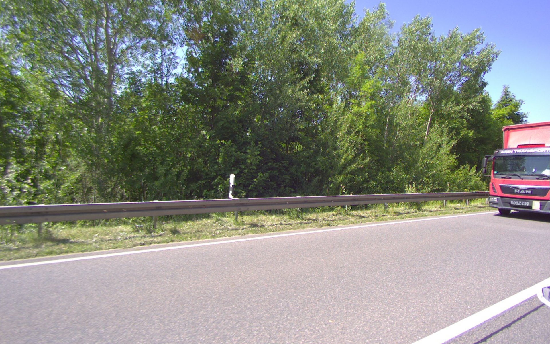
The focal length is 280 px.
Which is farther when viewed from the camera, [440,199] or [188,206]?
[440,199]

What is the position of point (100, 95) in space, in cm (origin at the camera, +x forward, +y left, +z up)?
(906, 567, 241)

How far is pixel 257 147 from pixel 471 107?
20301 mm

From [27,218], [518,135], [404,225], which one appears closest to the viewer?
[27,218]

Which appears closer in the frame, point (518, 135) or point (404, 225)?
point (404, 225)

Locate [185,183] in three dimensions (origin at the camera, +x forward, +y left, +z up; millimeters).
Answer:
(10587, 3426, -353)

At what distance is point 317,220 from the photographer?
8.02 meters

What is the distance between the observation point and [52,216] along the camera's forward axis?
5092 millimetres

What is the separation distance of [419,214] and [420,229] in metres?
2.90

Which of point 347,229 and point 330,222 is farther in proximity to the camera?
point 330,222

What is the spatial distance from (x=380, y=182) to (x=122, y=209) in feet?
40.8

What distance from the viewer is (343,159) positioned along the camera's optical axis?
38.0 feet

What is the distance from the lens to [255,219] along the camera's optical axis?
299 inches

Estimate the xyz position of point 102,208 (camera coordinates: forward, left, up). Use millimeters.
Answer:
(5550, 3444, -653)

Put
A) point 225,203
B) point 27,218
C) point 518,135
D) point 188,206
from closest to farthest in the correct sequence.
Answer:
point 27,218 → point 188,206 → point 225,203 → point 518,135

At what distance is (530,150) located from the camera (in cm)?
1082

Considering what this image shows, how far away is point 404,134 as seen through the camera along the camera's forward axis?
17808mm

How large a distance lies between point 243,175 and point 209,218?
3.18 metres

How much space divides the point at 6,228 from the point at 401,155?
17055 mm

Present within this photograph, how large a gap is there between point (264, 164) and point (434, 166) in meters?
10.6

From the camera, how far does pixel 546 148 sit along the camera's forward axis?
10.4 meters

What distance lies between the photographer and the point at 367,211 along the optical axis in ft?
32.1

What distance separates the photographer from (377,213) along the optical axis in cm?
947
